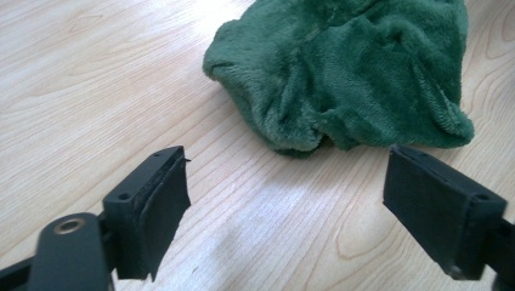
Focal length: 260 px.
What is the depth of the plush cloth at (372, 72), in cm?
15.3
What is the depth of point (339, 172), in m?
0.162
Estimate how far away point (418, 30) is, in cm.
15.6
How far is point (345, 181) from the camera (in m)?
0.159
